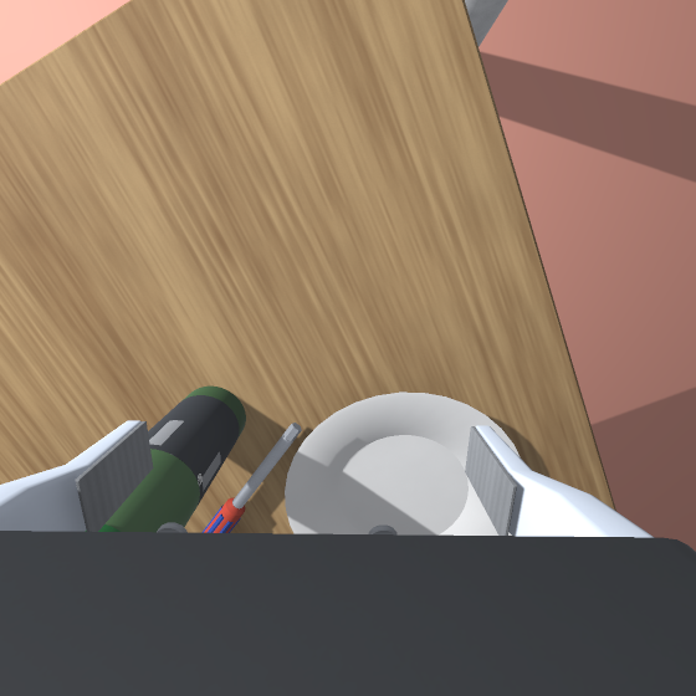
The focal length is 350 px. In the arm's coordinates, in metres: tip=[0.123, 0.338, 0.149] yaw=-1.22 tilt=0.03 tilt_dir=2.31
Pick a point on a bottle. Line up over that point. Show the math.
Bottle: at (182, 460)
Where the gripper would land: (333, 344)
Gap right in the image ≈ -0.067 m
Gap up in the image ≈ -0.036 m
Image right, in the arm's axes = (cos(yaw), sin(yaw)) = (cos(-1.22), sin(-1.22)) = (0.344, -0.939)
Image up, in the arm's axes = (-sin(yaw), cos(yaw)) = (0.939, 0.344)
Move = gap right × image right + gap up × image up = -0.067 × (0.344, -0.939) + (-0.036) × (0.939, 0.344) = (-0.057, 0.051) m
Target = tip + move = (0.123, 0.338) + (-0.057, 0.051) = (0.066, 0.389) m
Distance to move = √((-0.057)² + 0.051²) = 0.076 m
Already lined up (within 0.02 m)? 0.076 ≥ 0.02, so no
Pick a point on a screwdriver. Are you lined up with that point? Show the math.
Screwdriver: at (238, 503)
Where the gripper would land: (333, 344)
Gap right in the image ≈ -0.065 m
Gap up in the image ≈ -0.115 m
Image right, in the arm's axes = (cos(yaw), sin(yaw)) = (cos(-1.22), sin(-1.22)) = (0.344, -0.939)
Image up, in the arm's axes = (-sin(yaw), cos(yaw)) = (0.939, 0.344)
Move = gap right × image right + gap up × image up = -0.065 × (0.344, -0.939) + (-0.115) × (0.939, 0.344) = (-0.130, 0.021) m
Target = tip + move = (0.123, 0.338) + (-0.130, 0.021) = (-0.007, 0.359) m
Distance to move = √((-0.130)² + 0.021²) = 0.132 m
Lined up (within 0.02 m)? 0.132 ≥ 0.02, so no
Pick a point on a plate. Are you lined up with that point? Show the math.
Plate: at (389, 470)
Where the gripper would land: (333, 344)
Gap right in the image ≈ 0.040 m
Gap up in the image ≈ -0.089 m
Image right, in the arm's axes = (cos(yaw), sin(yaw)) = (cos(-1.22), sin(-1.22)) = (0.344, -0.939)
Image up, in the arm's axes = (-sin(yaw), cos(yaw)) = (0.939, 0.344)
Move = gap right × image right + gap up × image up = 0.040 × (0.344, -0.939) + (-0.089) × (0.939, 0.344) = (-0.070, -0.068) m
Target = tip + move = (0.123, 0.338) + (-0.070, -0.068) = (0.053, 0.270) m
Distance to move = √((-0.070)² + (-0.068)²) = 0.098 m
Lined up (within 0.02 m)? 0.098 ≥ 0.02, so no
